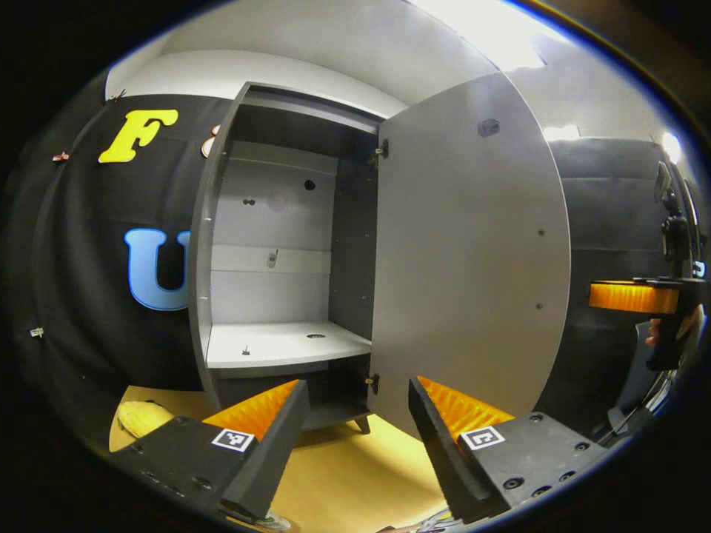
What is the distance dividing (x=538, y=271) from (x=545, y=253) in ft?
0.082

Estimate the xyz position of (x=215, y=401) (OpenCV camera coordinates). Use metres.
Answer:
(-0.261, 0.285, 0.317)

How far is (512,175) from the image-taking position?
0.233 meters

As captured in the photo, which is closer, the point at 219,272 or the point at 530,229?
the point at 530,229

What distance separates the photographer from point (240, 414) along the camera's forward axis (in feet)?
0.287

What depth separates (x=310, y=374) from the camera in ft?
2.240

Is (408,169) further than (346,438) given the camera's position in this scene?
No

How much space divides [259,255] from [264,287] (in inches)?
4.15

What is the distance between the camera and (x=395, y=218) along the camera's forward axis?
0.444 metres

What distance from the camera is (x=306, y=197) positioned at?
0.694m

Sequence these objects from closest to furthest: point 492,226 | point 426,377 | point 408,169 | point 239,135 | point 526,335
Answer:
point 526,335, point 492,226, point 426,377, point 408,169, point 239,135

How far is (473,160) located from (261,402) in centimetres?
39.2

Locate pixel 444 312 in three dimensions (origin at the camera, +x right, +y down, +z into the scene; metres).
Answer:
(0.136, 0.080, 0.336)

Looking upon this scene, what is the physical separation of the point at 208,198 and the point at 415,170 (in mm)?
375

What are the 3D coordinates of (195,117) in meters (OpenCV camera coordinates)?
(-0.665, -0.711, 0.625)

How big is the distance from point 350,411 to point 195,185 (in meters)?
0.950

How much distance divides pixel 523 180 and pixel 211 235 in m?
0.616

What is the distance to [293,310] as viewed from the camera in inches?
26.80

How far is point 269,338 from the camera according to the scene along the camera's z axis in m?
0.503

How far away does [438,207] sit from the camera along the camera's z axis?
13.86 inches

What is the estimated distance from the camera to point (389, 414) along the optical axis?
16.76 inches

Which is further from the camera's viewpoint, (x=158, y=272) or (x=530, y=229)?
(x=158, y=272)

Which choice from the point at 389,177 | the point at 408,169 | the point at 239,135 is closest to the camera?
the point at 408,169
